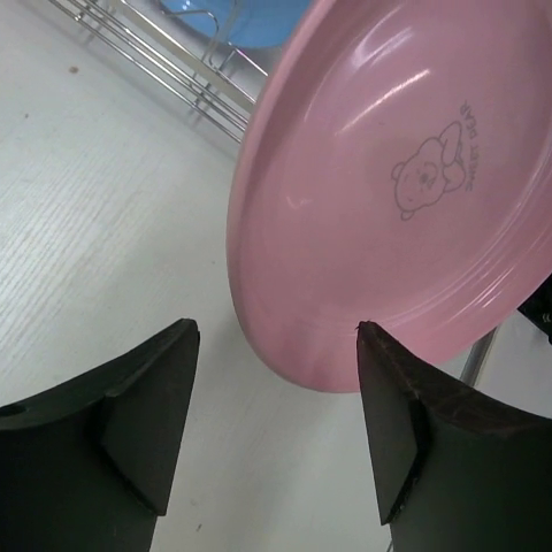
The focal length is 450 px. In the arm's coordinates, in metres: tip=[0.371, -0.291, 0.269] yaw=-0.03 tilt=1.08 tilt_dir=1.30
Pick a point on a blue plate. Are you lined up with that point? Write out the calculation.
Blue plate: at (266, 23)
Spot straight below the gripper: (266, 331)
Offset right in the picture: about 0.058 m
Offset up in the picture: about 0.260 m
Picture right, in the arm's axes = (cos(yaw), sin(yaw)) = (cos(-0.03), sin(-0.03)) = (1.000, -0.030)
Picture up, in the arm's axes = (-sin(yaw), cos(yaw)) = (0.030, 1.000)
Move = offset right * picture right + offset up * picture up = 0.058 * (1.000, -0.030) + 0.260 * (0.030, 1.000) = (0.066, 0.258) m
Goal = tip + move = (0.371, -0.291) + (0.066, 0.258) = (0.437, -0.033) m
Length of the move = sqrt(0.066^2 + 0.258^2) = 0.266 m
Lined up (within 0.02 m)? 0.266 >= 0.02, so no
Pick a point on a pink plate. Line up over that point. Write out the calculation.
Pink plate: at (436, 144)
Spot straight below the gripper: (266, 331)
Offset right in the picture: about 0.062 m
Offset up in the picture: about 0.072 m
Picture right, in the arm's axes = (cos(yaw), sin(yaw)) = (cos(-0.03), sin(-0.03)) = (1.000, -0.030)
Picture up, in the arm's axes = (-sin(yaw), cos(yaw)) = (0.030, 1.000)
Move = offset right * picture right + offset up * picture up = 0.062 * (1.000, -0.030) + 0.072 * (0.030, 1.000) = (0.064, 0.070) m
Goal = tip + move = (0.371, -0.291) + (0.064, 0.070) = (0.435, -0.221) m
Length of the move = sqrt(0.064^2 + 0.070^2) = 0.095 m
Lined up before moving (within 0.02 m)? 0.095 >= 0.02, so no
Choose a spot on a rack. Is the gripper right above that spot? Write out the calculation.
Rack: at (212, 75)
Spot straight below the gripper: (266, 331)
Offset right in the picture: about 0.007 m (measured parallel to the ground, though from here the point appears left of the landing spot)
Offset up in the picture: about 0.179 m
Picture right, in the arm's axes = (cos(yaw), sin(yaw)) = (cos(-0.03), sin(-0.03)) = (1.000, -0.030)
Picture up, in the arm's axes = (-sin(yaw), cos(yaw)) = (0.030, 1.000)
Move = offset right * picture right + offset up * picture up = 0.007 * (1.000, -0.030) + 0.179 * (0.030, 1.000) = (0.012, 0.179) m
Goal = tip + move = (0.371, -0.291) + (0.012, 0.179) = (0.383, -0.112) m
Length of the move = sqrt(0.012^2 + 0.179^2) = 0.179 m
Lined up (within 0.02 m)? 0.179 >= 0.02, so no
